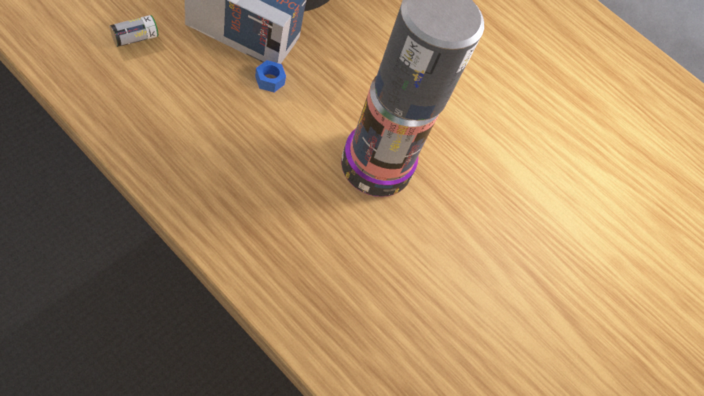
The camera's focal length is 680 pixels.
how far away is the spot at x=352, y=109 from the nut @ x=270, y=70
Use centimetres.
The estimated distance from the spot at x=352, y=109 to the nut @ x=270, y=70 is 11.0 centimeters.

Tell me if the battery @ x=133, y=31 is beyond 100 centimeters from the camera. True or false?
False

Tell me if the spot at x=653, y=101 is farther away than the spot at x=185, y=276. True or false?
False

In this picture, how far from the camera is the nut @ x=270, y=70? Use centimetres.
The depth of the nut @ x=270, y=70 is 83.2 centimeters.

Check whether the can @ x=427, y=56 lies at a greater depth than the spot at x=229, y=184. True or false?
False

Distance of the spot at x=352, y=109 from the lens? Use centimetres.
The spot at x=352, y=109 appears at a camera distance of 83.6 centimeters.

